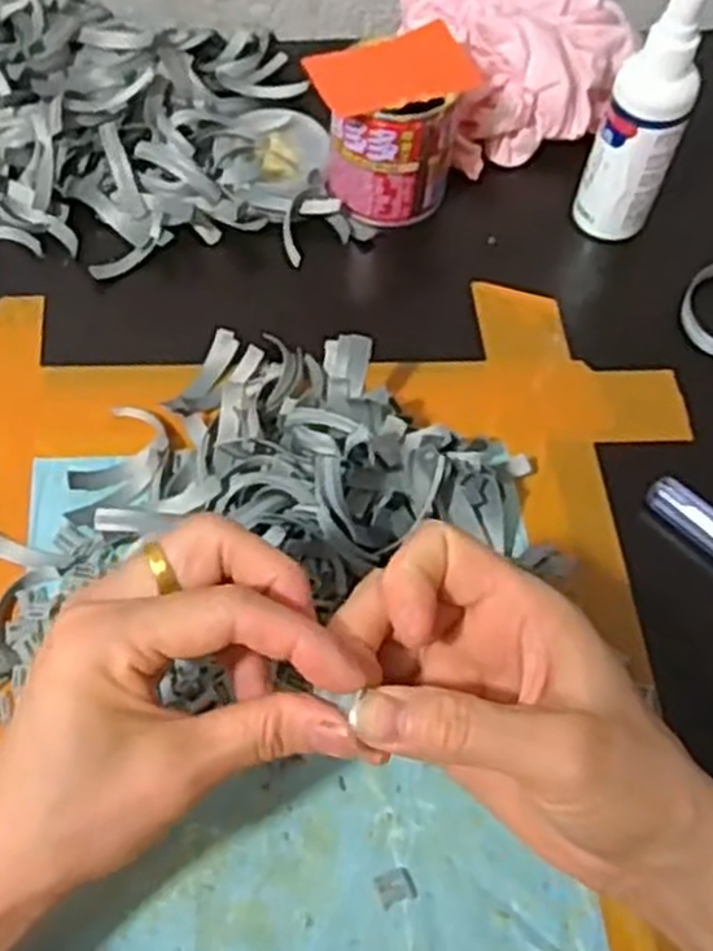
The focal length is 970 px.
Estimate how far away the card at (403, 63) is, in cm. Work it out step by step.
Opposite edges: (318, 96), (470, 52)
True size ~ 7.8 cm
Apparent size = sqrt((470 - 318)**2 + (96 - 52)**2) = 158 px
Depth = focal length * true size / apparent size = 970 * 7.8 / 158 = 47.9 cm
